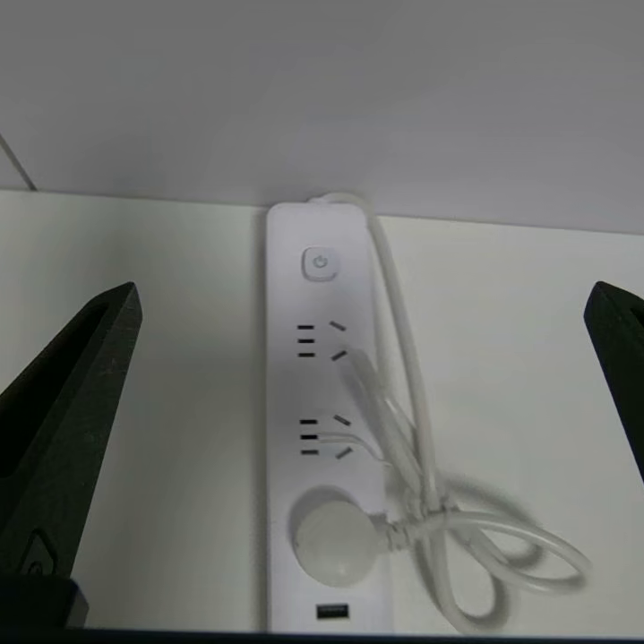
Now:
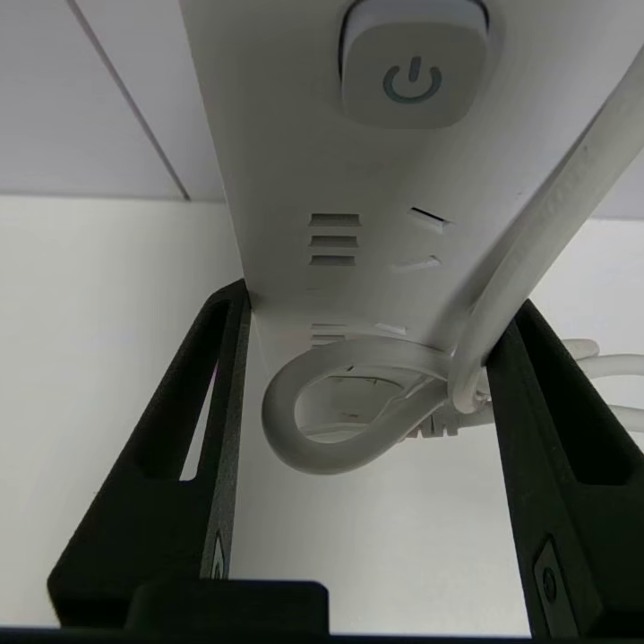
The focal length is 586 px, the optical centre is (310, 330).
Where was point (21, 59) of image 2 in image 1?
out of view
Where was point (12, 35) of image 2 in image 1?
out of view
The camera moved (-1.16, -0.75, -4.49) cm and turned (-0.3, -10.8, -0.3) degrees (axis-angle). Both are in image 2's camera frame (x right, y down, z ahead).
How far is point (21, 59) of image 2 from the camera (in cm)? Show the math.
Match in image 1: out of view, so can't triangulate
Depth by eye ≈ 24.3 cm
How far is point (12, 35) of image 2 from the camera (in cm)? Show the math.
Match in image 1: out of view, so can't triangulate
Depth by eye ≈ 22.8 cm
